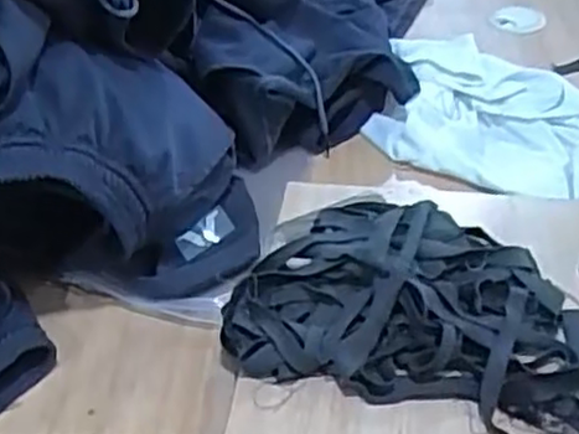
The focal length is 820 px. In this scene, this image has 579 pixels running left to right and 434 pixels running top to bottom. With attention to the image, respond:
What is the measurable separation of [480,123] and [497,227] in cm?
19.3

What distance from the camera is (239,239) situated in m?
0.711

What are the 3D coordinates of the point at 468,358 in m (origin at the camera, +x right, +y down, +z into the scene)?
(0.115, 0.092, 0.537)

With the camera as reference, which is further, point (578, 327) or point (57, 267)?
point (57, 267)

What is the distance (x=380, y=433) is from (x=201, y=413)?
133mm

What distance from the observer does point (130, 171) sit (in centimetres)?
57.9

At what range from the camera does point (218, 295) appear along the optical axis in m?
0.651

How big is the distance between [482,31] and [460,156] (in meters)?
0.295

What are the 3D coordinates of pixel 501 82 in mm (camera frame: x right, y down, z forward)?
(211, -134, 820)

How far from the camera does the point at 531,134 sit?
0.800 meters

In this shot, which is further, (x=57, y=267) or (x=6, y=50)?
(x=57, y=267)

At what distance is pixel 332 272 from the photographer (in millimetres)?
571

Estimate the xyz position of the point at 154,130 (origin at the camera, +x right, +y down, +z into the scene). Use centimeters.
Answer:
(-10.1, -6.4, 60.3)

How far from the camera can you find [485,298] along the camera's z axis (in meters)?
0.551

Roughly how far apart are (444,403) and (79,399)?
259mm

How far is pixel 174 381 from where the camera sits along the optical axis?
0.602 meters

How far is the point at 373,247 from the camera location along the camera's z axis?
0.558 metres

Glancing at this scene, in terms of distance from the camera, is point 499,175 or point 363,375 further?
point 499,175

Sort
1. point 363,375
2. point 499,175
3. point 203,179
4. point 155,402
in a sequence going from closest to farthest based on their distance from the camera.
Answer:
point 363,375
point 155,402
point 203,179
point 499,175

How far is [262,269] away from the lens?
0.596 metres

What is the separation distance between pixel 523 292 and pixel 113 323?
1.024 ft

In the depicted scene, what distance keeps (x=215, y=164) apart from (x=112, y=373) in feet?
0.614

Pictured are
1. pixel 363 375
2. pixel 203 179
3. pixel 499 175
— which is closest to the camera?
pixel 363 375
